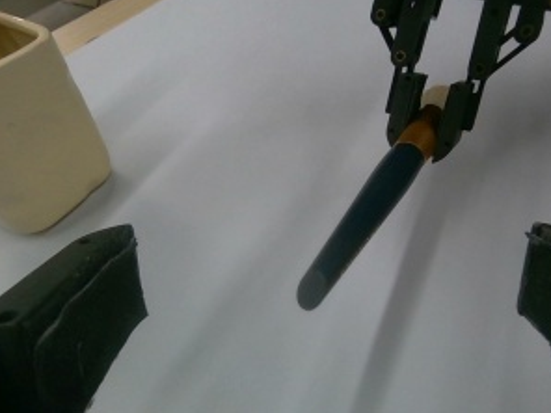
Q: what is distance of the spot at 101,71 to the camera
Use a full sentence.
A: The distance between the lens and the spot at 101,71 is 40.2 centimetres.
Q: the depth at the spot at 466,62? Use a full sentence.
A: Looking through the camera, the spot at 466,62 is about 38.8 centimetres away.
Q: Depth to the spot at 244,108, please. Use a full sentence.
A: The depth at the spot at 244,108 is 35.4 centimetres.
